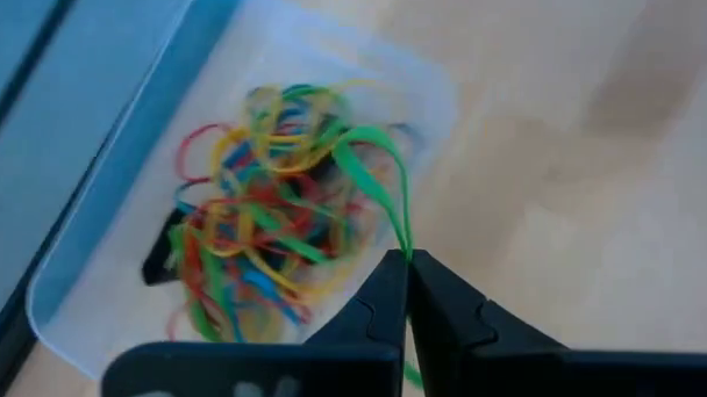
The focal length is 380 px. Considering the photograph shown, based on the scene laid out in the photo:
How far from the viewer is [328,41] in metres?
0.25

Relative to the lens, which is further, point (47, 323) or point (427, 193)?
point (47, 323)

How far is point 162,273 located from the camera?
0.23 m

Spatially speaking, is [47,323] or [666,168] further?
[47,323]

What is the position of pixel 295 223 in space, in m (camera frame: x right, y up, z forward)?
(-0.032, -0.014, 0.213)

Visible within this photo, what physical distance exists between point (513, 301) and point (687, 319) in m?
0.09

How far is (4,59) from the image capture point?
11.39 inches

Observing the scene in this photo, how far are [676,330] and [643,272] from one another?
35 mm

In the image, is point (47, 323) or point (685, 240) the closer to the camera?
point (685, 240)

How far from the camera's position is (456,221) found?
0.23 m

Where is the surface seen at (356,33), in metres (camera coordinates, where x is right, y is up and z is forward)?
(0.002, 0.109, 0.247)

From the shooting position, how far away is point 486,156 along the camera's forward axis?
0.747 feet

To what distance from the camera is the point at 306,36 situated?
252 millimetres

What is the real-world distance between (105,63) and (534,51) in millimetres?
291

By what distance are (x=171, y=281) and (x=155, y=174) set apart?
0.08 metres

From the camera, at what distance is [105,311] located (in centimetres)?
25.5

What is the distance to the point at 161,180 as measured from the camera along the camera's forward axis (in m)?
0.26

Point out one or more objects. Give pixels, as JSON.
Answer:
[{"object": "green rubber band", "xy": [375, 174]}]
